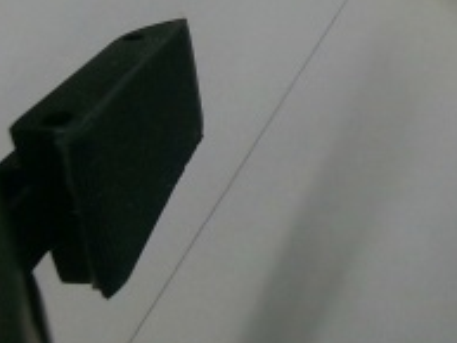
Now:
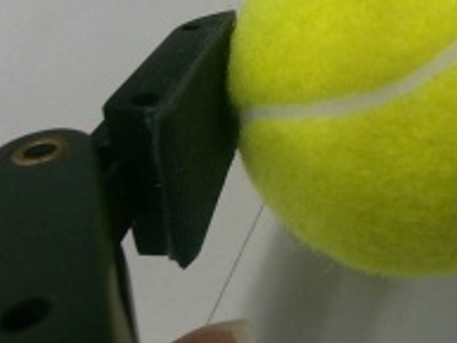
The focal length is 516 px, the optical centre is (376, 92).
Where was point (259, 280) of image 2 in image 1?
[329, 60]
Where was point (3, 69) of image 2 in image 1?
out of view
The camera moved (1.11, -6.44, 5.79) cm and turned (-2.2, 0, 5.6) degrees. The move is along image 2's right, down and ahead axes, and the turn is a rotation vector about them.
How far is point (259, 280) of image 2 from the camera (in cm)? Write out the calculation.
Same point in image 1: (329, 60)
Lens distortion: small
Without the rotation = (329, 60) rotated by (2.2, 0, -5.6) degrees = (325, 45)
Parallax in y = 45 − 280 = -235 px
Pixels from centre = 45 − 92 = -47 px
Depth = (focal length × move down − pixels from centre × move ahead) / parallax = (516 × (-6.44) − (-47) × 5.79) / (-235) = (-3323.04 − (-272.13)) / (-235) = -3050.91 / (-235) = 13.0 cm
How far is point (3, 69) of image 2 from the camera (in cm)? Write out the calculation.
Same point in image 1: out of view, so can't triangulate
Depth ≈ 14.9 cm
